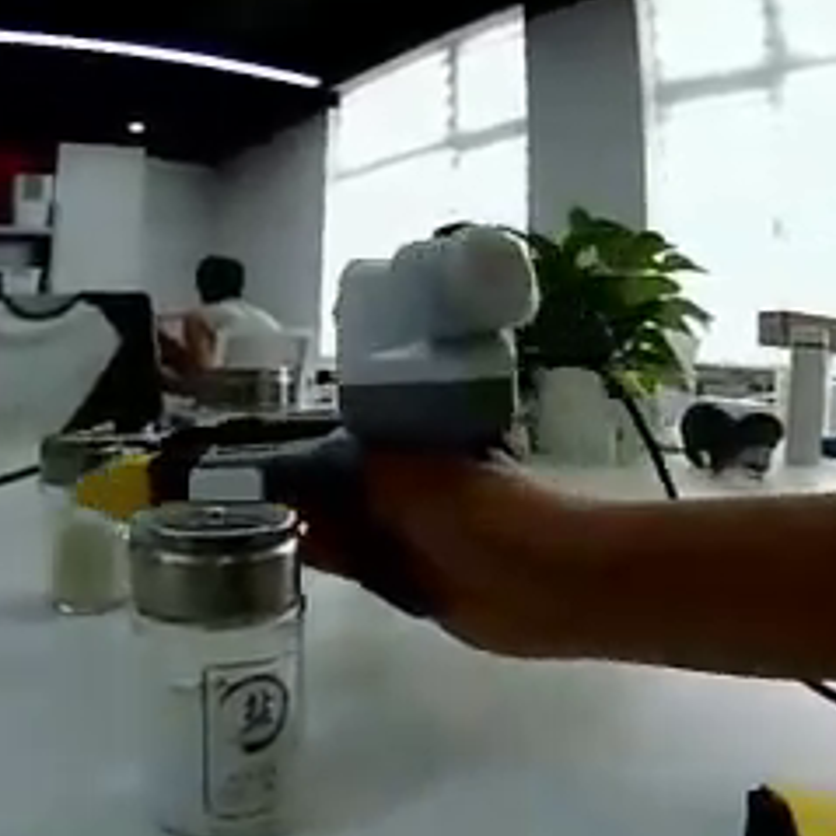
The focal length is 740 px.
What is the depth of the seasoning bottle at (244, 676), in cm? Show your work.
Actual size ≈ 4.0 cm
Edge pixels: (141, 676), (302, 676)
Size in pixels = 302 - 141 = 161 px
Distance = focal length * actual size / size in pixels = 740 * 4.0 / 161 = 18.4 cm
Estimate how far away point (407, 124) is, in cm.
372.2
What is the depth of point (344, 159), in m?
4.221
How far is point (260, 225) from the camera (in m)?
5.020
